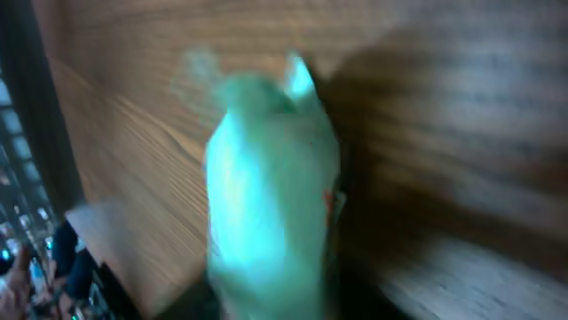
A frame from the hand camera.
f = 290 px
Farther one, the point near (x=265, y=204) or the surface at (x=108, y=158)?
The surface at (x=108, y=158)
How far does the camera sit from the surface at (x=378, y=106), in cm?
9.4 cm
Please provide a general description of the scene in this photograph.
The image is a blurry close view of a pale green, elongated object in front of a brown surface with a wood-grain pattern. Dark shapes appear along the bottom edge, and a darker, cluttered area is visible at the lower left.
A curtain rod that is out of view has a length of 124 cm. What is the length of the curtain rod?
124 cm.
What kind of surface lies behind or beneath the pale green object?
A brown, wood-grained surface.
please estimate depth for the surface at (x=74, y=100)
Give it in cm.
32.3 cm
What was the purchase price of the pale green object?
The price of the object cannot be determined from the photograph.
